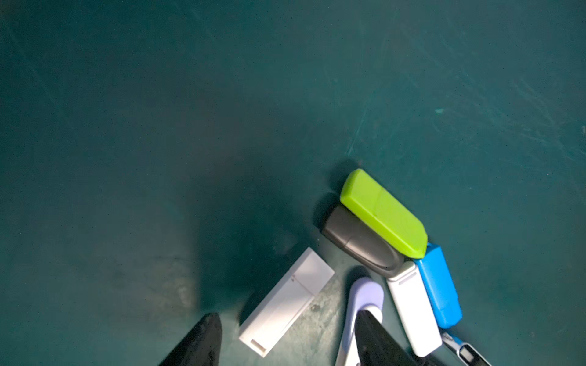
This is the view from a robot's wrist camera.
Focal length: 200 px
So is the lime-green drive left of the fingers, or right of them?
=> right
How far do I shift left or right to line up with the lavender-ended white stick? Measure in cm.
=> right 4.0
Give the along-axis distance from the fingertip plane to the lavender-ended white stick. Measure in cm. Leave out the unit.
=> 1.4
